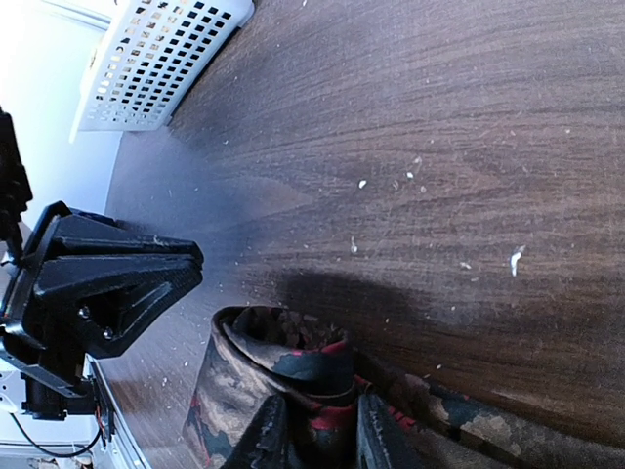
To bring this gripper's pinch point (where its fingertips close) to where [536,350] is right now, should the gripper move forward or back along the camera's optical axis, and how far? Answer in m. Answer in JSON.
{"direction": "back", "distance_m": 0.017}

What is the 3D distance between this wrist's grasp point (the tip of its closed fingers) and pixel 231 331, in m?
0.04

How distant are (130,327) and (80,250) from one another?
0.156 ft

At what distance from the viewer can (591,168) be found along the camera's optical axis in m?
0.07

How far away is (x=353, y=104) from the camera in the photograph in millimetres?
142

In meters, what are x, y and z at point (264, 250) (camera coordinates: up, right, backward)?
(-0.009, -0.027, -0.169)

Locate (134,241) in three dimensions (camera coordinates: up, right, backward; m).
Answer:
(-0.004, -0.087, -0.142)

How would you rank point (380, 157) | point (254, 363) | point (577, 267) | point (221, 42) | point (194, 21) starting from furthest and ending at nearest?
point (221, 42), point (194, 21), point (380, 157), point (254, 363), point (577, 267)

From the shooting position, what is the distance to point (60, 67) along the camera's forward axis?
0.53m

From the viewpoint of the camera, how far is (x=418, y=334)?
103mm

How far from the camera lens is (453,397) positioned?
8.8 cm

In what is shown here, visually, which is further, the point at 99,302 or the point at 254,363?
the point at 99,302

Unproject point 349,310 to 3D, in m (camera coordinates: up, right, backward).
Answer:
(-0.030, 0.012, -0.125)

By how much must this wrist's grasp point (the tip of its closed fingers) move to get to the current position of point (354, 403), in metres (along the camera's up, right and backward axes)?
(0.006, 0.009, 0.005)

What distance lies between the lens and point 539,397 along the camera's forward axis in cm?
7.1

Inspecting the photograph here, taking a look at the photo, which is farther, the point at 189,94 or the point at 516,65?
the point at 189,94

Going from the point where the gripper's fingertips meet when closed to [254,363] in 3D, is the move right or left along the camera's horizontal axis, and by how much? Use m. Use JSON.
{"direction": "left", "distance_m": 0.021}

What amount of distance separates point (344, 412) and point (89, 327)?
0.436 feet

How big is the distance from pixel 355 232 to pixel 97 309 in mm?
133

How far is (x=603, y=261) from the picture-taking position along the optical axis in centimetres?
6.6

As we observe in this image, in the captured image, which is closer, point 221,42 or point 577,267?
point 577,267

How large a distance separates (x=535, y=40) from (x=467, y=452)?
0.14 metres

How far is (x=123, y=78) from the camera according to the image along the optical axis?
0.801 ft

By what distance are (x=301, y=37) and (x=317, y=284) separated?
0.493ft

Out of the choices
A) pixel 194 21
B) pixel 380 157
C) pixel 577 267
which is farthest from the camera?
pixel 194 21

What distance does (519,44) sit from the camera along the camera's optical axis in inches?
3.51

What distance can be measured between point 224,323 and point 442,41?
139 millimetres
